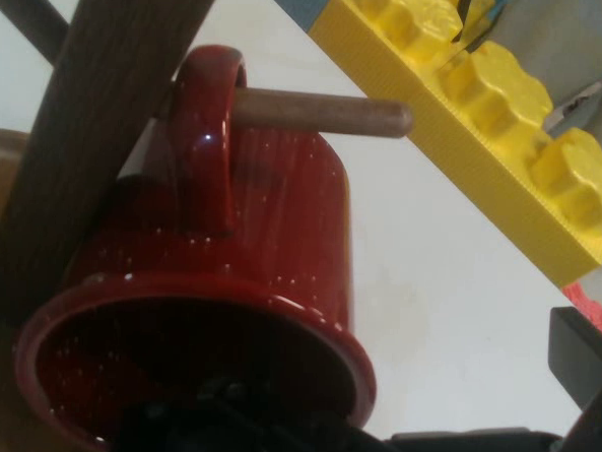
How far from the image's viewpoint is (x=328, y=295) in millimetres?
154

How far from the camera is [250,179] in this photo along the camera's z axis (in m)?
0.167

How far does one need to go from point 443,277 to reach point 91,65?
0.292 metres

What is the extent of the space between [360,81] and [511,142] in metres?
0.187

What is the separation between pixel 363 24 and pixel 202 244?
0.601 meters

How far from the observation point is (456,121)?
695 millimetres

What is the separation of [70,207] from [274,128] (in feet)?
0.200

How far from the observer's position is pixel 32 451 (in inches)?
8.02

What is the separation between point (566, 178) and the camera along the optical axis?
68.9 centimetres

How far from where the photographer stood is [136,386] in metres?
0.200

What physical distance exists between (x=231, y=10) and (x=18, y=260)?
0.279m

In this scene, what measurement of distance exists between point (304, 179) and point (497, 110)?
0.570 meters

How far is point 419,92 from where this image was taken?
70.0 cm

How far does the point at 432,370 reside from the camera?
0.336m

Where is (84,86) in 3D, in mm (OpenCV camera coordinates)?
(-48, -31, 139)

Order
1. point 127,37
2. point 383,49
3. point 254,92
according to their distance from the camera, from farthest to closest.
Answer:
point 383,49, point 254,92, point 127,37

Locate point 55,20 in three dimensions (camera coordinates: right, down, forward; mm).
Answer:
(-55, -46, 139)

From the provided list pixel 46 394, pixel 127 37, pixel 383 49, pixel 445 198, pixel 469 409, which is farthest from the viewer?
pixel 383 49

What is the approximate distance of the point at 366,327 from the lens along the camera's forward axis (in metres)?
0.327

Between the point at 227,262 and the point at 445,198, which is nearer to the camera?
the point at 227,262

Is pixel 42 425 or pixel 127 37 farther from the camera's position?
pixel 42 425

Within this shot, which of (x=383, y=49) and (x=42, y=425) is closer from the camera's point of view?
(x=42, y=425)

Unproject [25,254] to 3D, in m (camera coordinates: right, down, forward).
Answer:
(-0.083, 0.009, 0.187)
